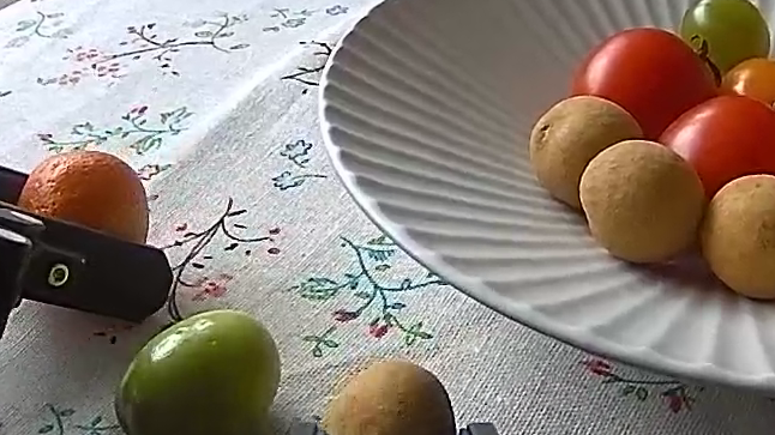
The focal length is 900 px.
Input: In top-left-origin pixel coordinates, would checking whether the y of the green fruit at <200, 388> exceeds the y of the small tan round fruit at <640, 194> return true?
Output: Yes
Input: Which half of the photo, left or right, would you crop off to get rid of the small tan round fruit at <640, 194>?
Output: Right
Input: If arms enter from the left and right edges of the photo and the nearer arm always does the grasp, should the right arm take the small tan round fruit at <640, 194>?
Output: Yes
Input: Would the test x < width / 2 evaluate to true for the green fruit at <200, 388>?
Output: Yes
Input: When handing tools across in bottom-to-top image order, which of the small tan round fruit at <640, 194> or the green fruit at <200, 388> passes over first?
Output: The green fruit
